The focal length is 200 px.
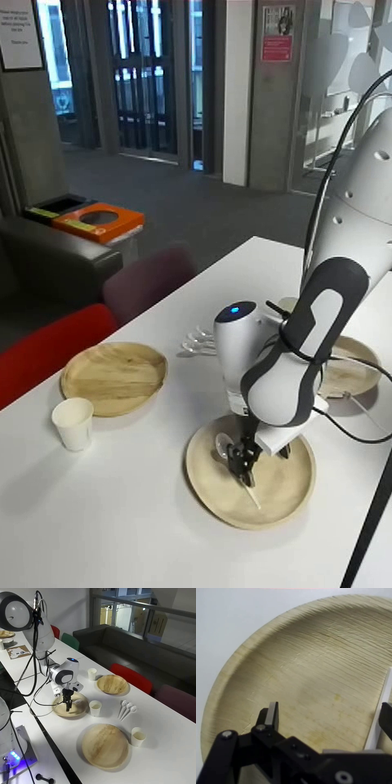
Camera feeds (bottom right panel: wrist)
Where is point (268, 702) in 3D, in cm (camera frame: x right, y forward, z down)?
(-2.3, 18.3, 1.6)

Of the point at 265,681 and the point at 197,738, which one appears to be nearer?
the point at 265,681

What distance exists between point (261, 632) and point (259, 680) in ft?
0.14

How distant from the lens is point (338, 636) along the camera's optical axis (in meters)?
0.17

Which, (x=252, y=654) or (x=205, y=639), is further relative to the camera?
(x=205, y=639)

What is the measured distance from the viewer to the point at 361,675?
0.577ft

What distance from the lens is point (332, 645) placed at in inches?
6.79

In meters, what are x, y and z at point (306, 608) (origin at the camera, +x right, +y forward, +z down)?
(0.010, 0.152, -0.059)

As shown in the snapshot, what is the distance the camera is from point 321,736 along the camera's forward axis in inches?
7.38

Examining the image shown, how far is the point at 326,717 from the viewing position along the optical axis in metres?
0.18

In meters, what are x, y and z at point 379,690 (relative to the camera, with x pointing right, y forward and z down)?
(0.076, 0.177, 0.004)

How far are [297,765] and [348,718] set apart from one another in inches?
4.37

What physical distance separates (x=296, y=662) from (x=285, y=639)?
2.2cm

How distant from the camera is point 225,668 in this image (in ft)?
0.51

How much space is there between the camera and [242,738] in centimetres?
11.3

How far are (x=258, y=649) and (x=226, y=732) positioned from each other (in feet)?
0.26

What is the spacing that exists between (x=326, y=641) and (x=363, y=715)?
0.07 metres

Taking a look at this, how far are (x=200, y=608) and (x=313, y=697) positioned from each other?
13.5 cm

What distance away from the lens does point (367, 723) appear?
183 millimetres

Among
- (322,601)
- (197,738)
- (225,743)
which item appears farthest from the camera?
(197,738)

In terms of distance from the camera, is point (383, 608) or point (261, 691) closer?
point (383, 608)

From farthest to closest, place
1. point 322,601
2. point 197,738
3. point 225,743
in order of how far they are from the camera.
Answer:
point 197,738
point 322,601
point 225,743

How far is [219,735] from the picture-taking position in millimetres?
104
